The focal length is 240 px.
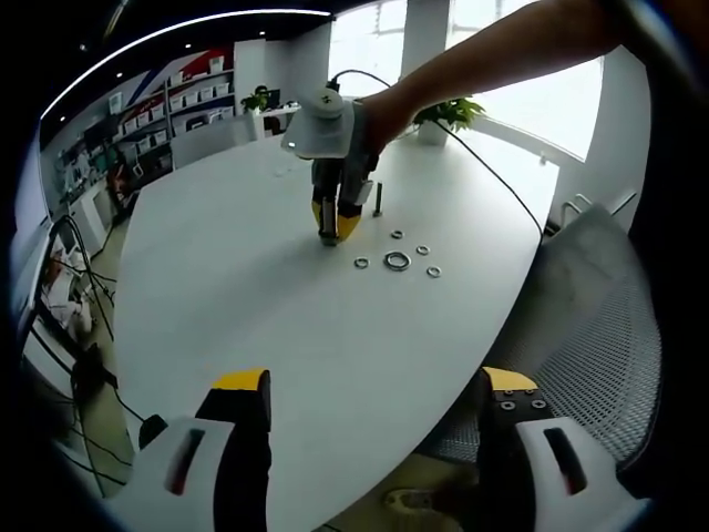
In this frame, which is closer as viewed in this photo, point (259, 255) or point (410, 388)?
point (410, 388)

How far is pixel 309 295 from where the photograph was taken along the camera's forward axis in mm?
262

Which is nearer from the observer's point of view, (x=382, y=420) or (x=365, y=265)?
(x=382, y=420)

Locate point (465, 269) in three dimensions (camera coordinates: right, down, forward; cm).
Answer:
(13.8, -0.3, 30.6)

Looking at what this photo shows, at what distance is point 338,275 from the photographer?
0.287m

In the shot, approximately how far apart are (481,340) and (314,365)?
175mm

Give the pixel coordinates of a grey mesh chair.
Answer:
(598,333)

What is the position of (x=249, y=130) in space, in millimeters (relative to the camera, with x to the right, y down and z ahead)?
(-567, -688, 885)

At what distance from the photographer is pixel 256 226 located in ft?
1.186

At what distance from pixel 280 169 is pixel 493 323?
61.9cm

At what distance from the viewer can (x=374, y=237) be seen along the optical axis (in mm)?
348

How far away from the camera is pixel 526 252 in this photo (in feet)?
1.145

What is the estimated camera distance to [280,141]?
0.877 meters

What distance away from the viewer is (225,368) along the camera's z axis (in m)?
0.186

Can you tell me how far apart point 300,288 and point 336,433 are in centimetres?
16.7

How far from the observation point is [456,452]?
0.136 m

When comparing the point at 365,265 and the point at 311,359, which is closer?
the point at 311,359

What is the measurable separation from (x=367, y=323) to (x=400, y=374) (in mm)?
64
